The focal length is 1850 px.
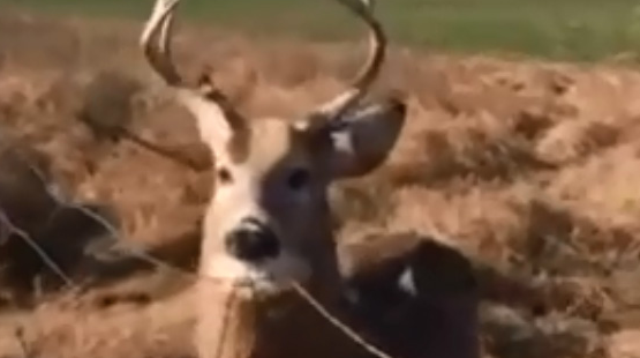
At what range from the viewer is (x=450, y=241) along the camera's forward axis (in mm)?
9861

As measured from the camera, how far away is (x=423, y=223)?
10.4m

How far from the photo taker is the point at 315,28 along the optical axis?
1029 inches

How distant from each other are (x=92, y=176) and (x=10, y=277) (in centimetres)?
281

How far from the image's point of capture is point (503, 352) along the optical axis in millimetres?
7694

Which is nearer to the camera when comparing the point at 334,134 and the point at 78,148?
the point at 334,134

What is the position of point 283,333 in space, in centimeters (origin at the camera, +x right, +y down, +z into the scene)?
(-9, 39, 466)

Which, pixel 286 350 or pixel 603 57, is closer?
pixel 286 350

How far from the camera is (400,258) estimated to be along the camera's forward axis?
18.9 feet

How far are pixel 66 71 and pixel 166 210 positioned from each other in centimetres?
546

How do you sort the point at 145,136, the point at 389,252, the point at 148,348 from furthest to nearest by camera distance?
the point at 145,136
the point at 148,348
the point at 389,252

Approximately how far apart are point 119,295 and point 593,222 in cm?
339

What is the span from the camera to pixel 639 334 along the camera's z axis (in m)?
8.12

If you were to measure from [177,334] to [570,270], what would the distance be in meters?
2.95

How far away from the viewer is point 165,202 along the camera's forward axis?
402 inches

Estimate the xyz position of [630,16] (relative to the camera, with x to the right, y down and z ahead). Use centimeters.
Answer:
(568, -298, 3439)

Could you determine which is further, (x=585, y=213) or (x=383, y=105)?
(x=585, y=213)

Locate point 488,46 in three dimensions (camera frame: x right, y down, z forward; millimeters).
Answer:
(2308, -1816, 25625)

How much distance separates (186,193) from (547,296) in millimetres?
2409

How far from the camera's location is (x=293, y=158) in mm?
4909

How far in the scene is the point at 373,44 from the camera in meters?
5.25

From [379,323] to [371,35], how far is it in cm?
80

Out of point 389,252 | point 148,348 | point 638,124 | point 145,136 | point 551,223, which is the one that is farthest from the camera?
point 638,124
